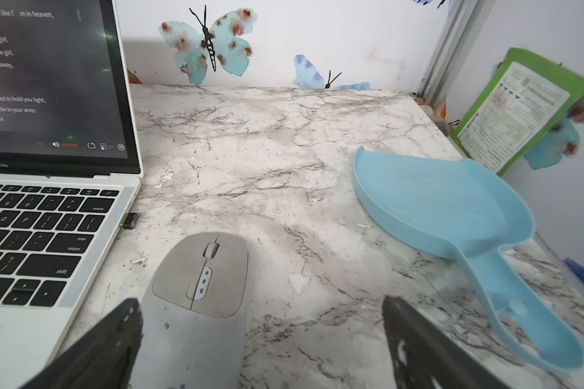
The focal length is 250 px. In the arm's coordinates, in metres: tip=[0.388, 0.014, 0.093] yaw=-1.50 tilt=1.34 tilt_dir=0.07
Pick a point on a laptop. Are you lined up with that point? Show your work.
Laptop: at (18, 173)
Spot straight below the gripper: (261, 381)
Offset right in the picture ≈ -0.246 m
Offset up in the picture ≈ 0.152 m
Picture right, in the arm's axes = (cos(yaw), sin(yaw)) = (cos(-1.50), sin(-1.50)) = (0.071, -0.997)
Picture up, in the arm's axes = (-sin(yaw), cos(yaw)) = (0.997, 0.071)
Move = offset right * picture right + offset up * picture up = -0.246 * (0.071, -0.997) + 0.152 * (0.997, 0.071) = (0.134, 0.256) m
Target = tip + move = (0.388, 0.014) + (0.134, 0.256) = (0.522, 0.270) m
Distance to move = sqrt(0.134^2 + 0.256^2) = 0.289 m
Lined up (within 0.02 m)? 0.289 >= 0.02, so no
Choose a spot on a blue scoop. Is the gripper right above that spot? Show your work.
Blue scoop: at (445, 206)
Spot straight below the gripper: (261, 381)
Offset right in the picture ≈ 0.169 m
Offset up in the picture ≈ 0.119 m
Picture right, in the arm's axes = (cos(yaw), sin(yaw)) = (cos(-1.50), sin(-1.50)) = (0.071, -0.997)
Picture up, in the arm's axes = (-sin(yaw), cos(yaw)) = (0.997, 0.071)
Move = offset right * picture right + offset up * picture up = 0.169 * (0.071, -0.997) + 0.119 * (0.997, 0.071) = (0.131, -0.160) m
Target = tip + move = (0.388, 0.014) + (0.131, -0.160) = (0.519, -0.146) m
Distance to move = sqrt(0.131^2 + (-0.160)^2) = 0.207 m
Lined up (within 0.02 m)? 0.207 >= 0.02, so no
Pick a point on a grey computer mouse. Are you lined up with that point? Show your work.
Grey computer mouse: at (188, 362)
Spot straight below the gripper: (261, 381)
Offset right in the picture ≈ -0.040 m
Offset up in the picture ≈ 0.002 m
Picture right, in the arm's axes = (cos(yaw), sin(yaw)) = (cos(-1.50), sin(-1.50)) = (0.071, -0.997)
Picture up, in the arm's axes = (-sin(yaw), cos(yaw)) = (0.997, 0.071)
Move = offset right * picture right + offset up * picture up = -0.040 * (0.071, -0.997) + 0.002 * (0.997, 0.071) = (-0.001, 0.040) m
Target = tip + move = (0.388, 0.014) + (-0.001, 0.040) = (0.387, 0.054) m
Distance to move = sqrt((-0.001)^2 + 0.040^2) = 0.040 m
Lined up (within 0.02 m)? 0.040 >= 0.02, so no
